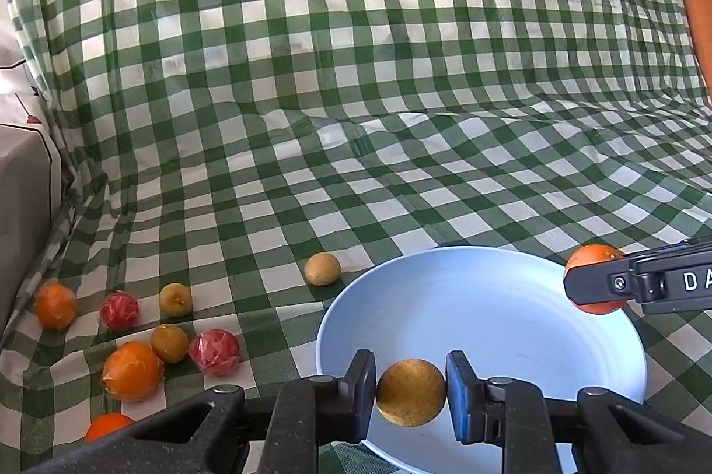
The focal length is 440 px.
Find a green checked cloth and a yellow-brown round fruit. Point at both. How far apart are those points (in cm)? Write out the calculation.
Green checked cloth: at (425, 147), depth ~ 54.1 cm
Yellow-brown round fruit: at (411, 393), depth ~ 12.6 cm
Offset across the image ~ 17.9 cm
Depth offset = 54.1 - 12.6 = 41.5 cm
Distance = sqrt(offset across the image**2 + depth offset**2) = sqrt(17.9**2 + 41.5**2) = 45.2 cm
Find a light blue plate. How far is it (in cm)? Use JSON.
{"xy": [501, 311], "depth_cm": 30.1}
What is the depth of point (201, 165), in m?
0.483
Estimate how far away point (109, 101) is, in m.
0.435
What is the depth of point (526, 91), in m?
0.703
